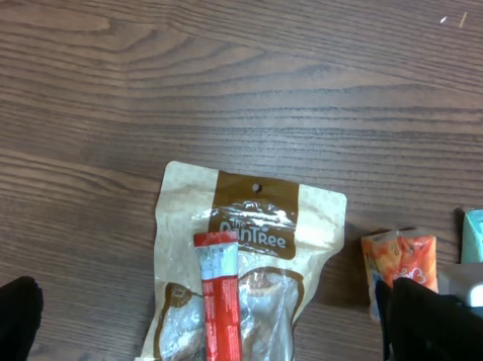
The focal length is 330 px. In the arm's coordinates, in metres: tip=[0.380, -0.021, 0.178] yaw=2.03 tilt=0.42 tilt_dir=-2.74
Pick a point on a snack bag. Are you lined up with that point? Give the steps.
Snack bag: at (285, 214)
Spot straight below the gripper: (204, 215)
Gap right in the picture ≈ 0.065 m
Gap up in the picture ≈ 0.000 m
Picture right, in the arm's axes = (cos(yaw), sin(yaw)) = (cos(2.03), sin(2.03)) = (-0.443, 0.896)
Picture up, in the arm's axes = (-sin(yaw), cos(yaw)) = (-0.896, -0.443)
Move = gap right × picture right + gap up × picture up = 0.065 × (-0.443, 0.896) + 0.000 × (-0.896, -0.443) = (-0.029, 0.058) m
New position = tip + move = (0.380, -0.021) + (-0.029, 0.058) = (0.351, 0.037) m
Length of the move = √((-0.029)² + 0.058²) = 0.065 m
Lined up (within 0.02 m)? 0.065 ≥ 0.02, so no
